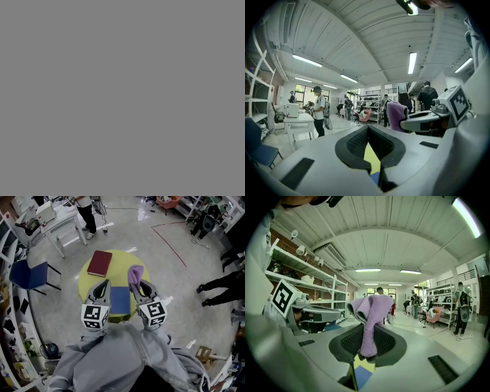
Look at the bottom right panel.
Comparing point (399, 280) with the cloth near (369, 319), the nearer to the camera is the cloth near (369, 319).
Comparing point (388, 282) with point (359, 255), the nearer to the camera is point (359, 255).
Comparing point (346, 316) with point (369, 274), the nearer to the camera is point (346, 316).
The range from the camera to point (343, 255) is 206 cm.
Measured from the camera, point (342, 260) is 219 cm away.
The distance of point (369, 274) from the cloth near (369, 319) is about 390 cm.
